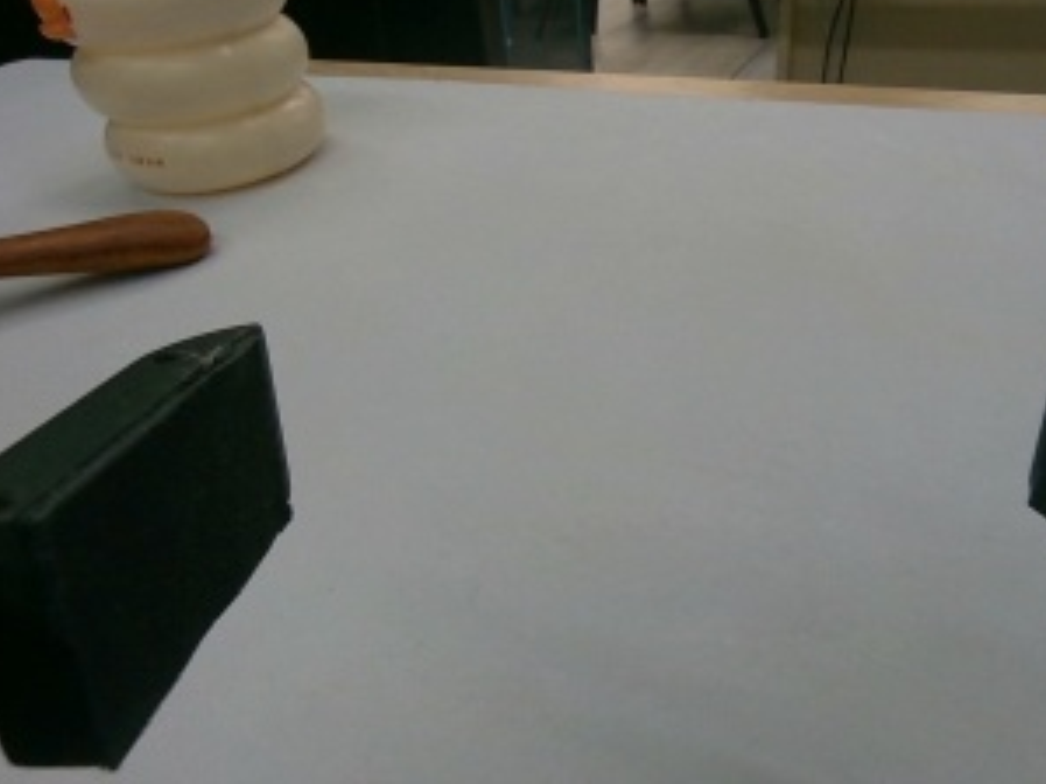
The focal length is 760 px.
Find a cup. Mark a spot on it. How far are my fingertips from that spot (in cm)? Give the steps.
Where the fingertips would meet: at (664, 407), depth ~ 11.2 cm
Cup: at (197, 61), depth ~ 32.7 cm
Ahead = object depth - fingertip depth = 32.7 - 11.2 = 21.5 cm
Right of the fingertips ~ -18.4 cm
Down from the fingertips ~ -13.7 cm
Distance = sqrt(ahead**2 + right**2 + down**2) = sqrt(21.5**2 + (-18.4)**2 + (-13.7)**2) = 31.4 cm
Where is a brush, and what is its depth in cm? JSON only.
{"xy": [40, 250], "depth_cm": 27.7}
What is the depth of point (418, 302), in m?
0.266
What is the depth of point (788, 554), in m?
0.168
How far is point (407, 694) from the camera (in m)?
0.147
